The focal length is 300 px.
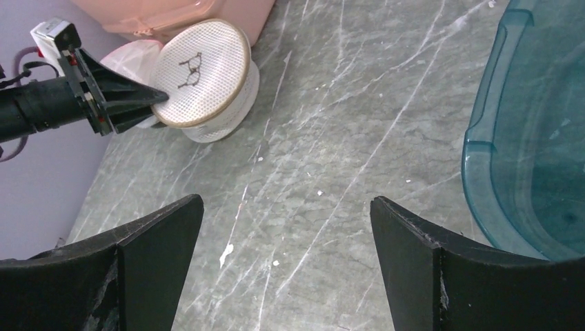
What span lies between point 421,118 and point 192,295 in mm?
360

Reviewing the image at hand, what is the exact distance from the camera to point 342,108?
0.365 m

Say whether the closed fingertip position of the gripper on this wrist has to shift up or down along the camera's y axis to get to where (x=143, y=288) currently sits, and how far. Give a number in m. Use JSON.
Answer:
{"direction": "down", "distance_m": 0.020}

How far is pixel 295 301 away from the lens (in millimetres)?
314

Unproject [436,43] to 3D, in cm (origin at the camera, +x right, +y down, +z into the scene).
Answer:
(15.1, -13.2, 32.4)

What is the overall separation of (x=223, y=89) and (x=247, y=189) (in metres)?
0.135

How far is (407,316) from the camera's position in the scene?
0.332ft

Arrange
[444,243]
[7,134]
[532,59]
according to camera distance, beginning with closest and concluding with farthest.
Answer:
[444,243] → [532,59] → [7,134]

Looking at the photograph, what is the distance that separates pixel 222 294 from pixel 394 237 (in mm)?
317

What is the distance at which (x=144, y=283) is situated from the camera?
0.093 m

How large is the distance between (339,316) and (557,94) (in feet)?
0.891

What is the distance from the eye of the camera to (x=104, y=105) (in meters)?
0.362

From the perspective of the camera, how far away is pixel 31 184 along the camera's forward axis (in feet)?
2.057

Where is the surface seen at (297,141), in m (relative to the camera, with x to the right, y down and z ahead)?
(0.000, -0.029, 0.387)

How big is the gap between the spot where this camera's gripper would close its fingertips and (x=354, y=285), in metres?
0.178

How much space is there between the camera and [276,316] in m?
0.319

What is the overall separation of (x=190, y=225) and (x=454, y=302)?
0.106m

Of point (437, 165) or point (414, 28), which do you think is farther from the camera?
point (414, 28)

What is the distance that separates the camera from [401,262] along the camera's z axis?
0.348 feet

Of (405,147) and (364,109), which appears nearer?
(405,147)

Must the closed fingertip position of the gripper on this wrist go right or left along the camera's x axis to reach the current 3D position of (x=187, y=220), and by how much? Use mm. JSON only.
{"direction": "left", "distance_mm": 42}

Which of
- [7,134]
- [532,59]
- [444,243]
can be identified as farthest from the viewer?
[7,134]

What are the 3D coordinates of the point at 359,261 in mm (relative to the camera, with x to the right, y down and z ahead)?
(59, 95, 290)

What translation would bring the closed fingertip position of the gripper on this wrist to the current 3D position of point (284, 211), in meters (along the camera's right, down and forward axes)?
(-0.010, 0.038, 0.212)

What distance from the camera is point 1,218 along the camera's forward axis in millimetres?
600

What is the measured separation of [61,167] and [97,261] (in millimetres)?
763
